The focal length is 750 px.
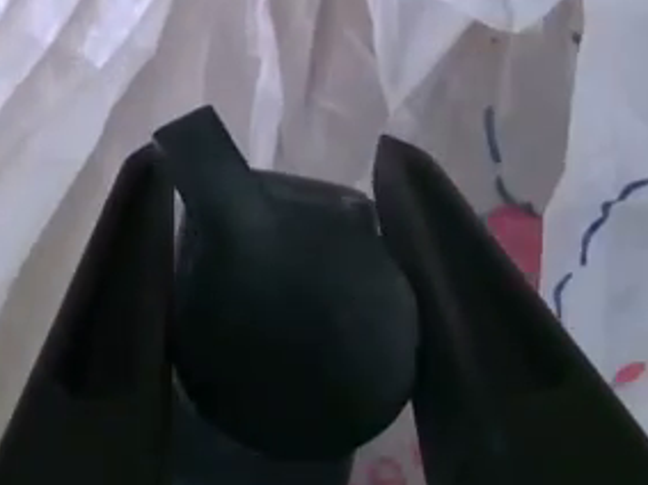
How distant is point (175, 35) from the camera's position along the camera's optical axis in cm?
22.8

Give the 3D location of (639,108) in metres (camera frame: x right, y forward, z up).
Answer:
(0.055, 0.141, 0.024)

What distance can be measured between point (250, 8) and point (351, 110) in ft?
0.15

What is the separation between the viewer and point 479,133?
213 mm

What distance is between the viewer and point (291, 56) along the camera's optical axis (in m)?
0.23

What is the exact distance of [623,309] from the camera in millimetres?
152

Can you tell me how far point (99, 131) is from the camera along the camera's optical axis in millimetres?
226

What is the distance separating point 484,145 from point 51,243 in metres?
0.13

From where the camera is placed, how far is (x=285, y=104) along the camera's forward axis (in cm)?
22.6

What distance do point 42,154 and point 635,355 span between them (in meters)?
0.17

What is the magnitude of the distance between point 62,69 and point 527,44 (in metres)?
0.14

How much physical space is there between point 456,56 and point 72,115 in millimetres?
116

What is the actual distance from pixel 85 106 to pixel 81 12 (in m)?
0.03

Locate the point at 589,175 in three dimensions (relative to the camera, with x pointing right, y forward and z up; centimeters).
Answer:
(5.2, 15.8, 1.4)

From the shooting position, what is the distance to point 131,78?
0.23m

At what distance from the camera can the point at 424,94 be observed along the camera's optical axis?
21.9cm

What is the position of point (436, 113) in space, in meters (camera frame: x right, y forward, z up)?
(0.031, 0.218, 0.037)

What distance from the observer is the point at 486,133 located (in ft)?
0.70
